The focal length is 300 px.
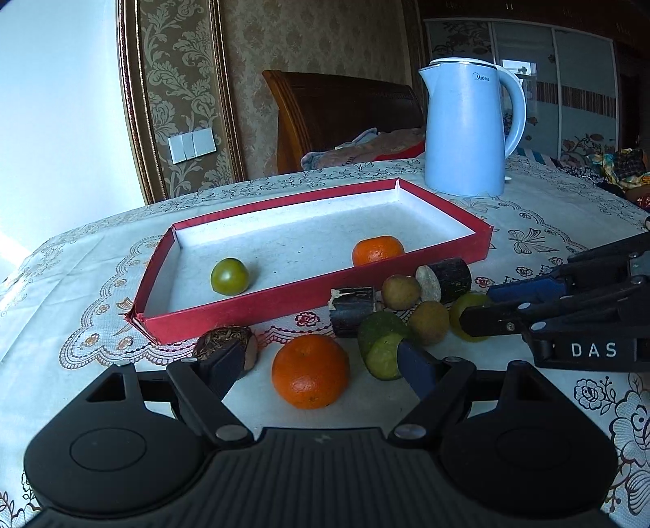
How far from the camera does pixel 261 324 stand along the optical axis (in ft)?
0.751

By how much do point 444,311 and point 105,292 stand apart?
352 millimetres

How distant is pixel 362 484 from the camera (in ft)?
0.148

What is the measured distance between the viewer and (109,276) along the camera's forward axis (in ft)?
1.068

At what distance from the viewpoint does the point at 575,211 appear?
0.367 meters

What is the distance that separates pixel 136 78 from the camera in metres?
0.648

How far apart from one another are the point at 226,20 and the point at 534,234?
4.196ft

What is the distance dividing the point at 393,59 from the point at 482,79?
89.76 inches

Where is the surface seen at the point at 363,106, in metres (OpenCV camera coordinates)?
(0.251, -0.989, 1.636)

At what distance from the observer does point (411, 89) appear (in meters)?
2.349

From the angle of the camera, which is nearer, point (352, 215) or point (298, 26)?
point (352, 215)

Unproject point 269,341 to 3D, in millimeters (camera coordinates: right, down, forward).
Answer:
(-37, 51, 213)

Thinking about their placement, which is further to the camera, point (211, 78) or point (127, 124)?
point (211, 78)

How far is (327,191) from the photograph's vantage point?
0.395 meters

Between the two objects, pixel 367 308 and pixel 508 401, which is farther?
pixel 367 308

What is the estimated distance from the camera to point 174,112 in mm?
804

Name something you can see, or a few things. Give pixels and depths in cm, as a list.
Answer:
- green fruit (230,276): 24.8 cm
- mandarin (378,249): 24.4 cm
- light blue kettle (467,130): 40.5 cm
- large orange (311,371): 14.9 cm
- red tray (309,294): 22.6 cm

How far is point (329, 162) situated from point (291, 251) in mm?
917
